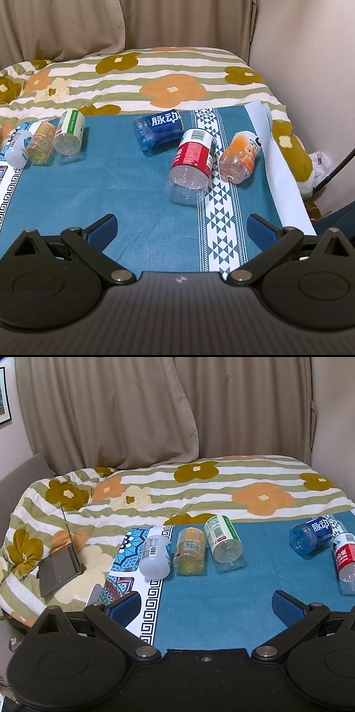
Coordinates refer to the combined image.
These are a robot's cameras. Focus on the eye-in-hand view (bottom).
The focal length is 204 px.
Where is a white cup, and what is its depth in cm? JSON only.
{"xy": [155, 555], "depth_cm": 36.4}
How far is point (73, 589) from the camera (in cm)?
60.8
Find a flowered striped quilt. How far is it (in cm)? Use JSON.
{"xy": [211, 488], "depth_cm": 99.3}
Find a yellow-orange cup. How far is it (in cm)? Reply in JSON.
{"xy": [189, 551], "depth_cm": 36.8}
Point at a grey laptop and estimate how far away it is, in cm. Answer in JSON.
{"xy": [60, 567], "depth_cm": 68.9}
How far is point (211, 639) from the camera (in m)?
0.301
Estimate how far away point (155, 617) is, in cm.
33.5
